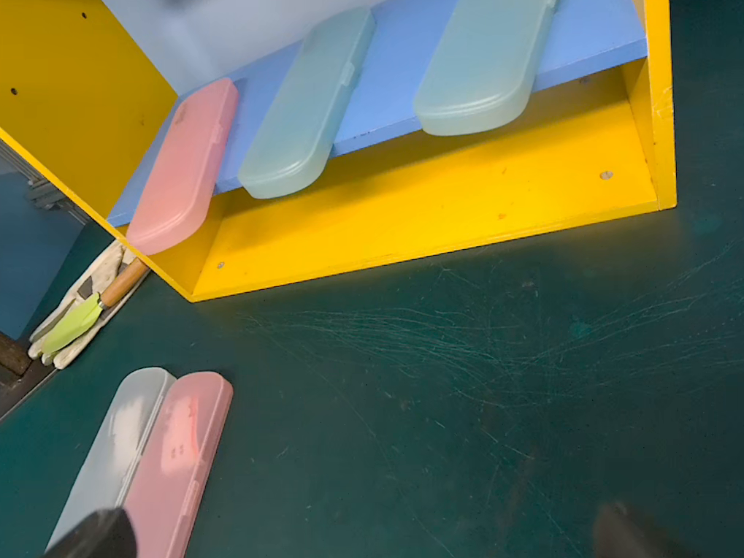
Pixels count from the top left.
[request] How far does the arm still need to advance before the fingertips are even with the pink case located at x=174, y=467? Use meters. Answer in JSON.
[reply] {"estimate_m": 0.257}
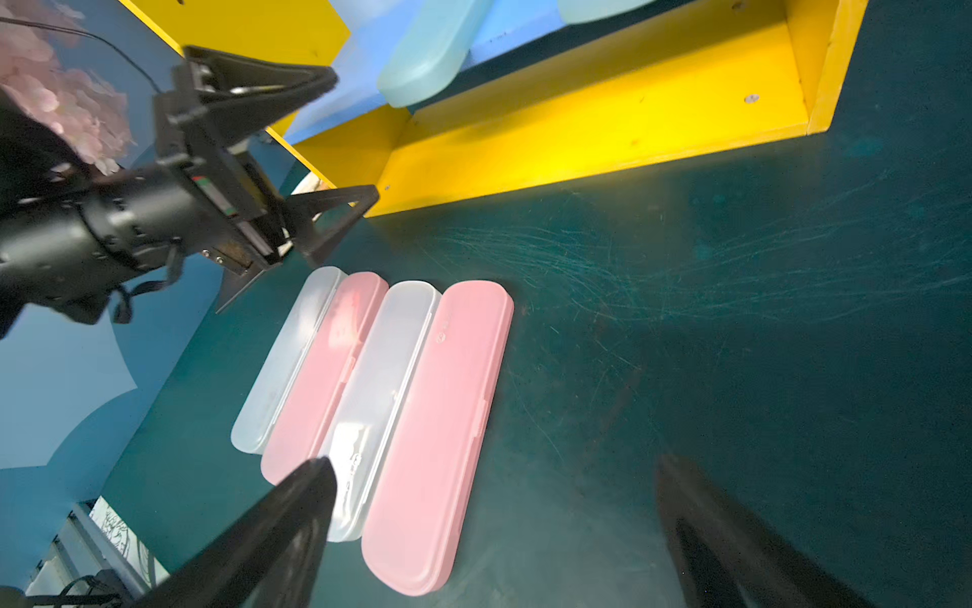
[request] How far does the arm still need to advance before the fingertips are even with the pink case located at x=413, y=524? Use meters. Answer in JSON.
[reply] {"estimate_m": 0.086}
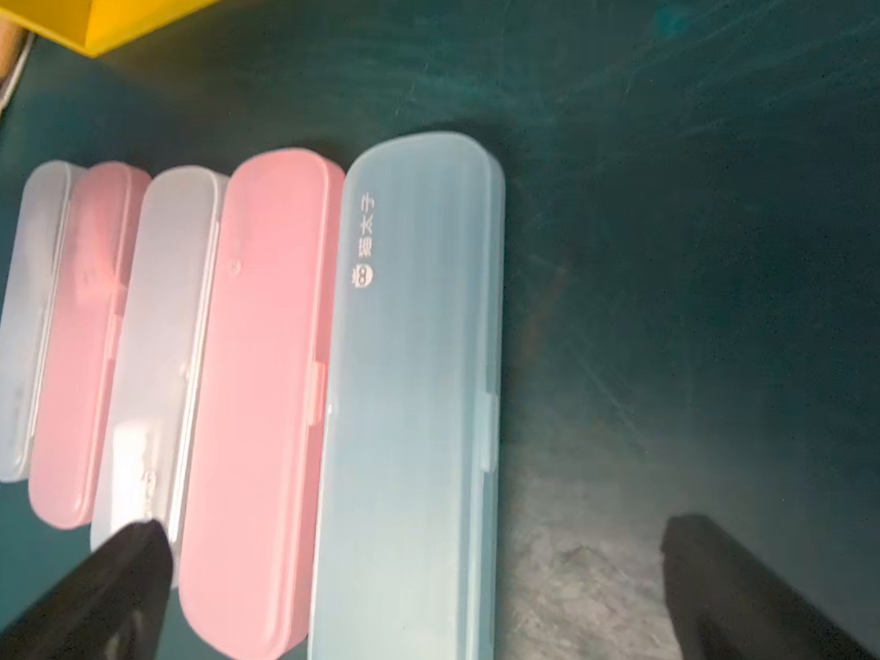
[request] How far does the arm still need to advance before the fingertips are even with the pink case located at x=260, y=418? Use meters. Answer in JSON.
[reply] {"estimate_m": 0.132}
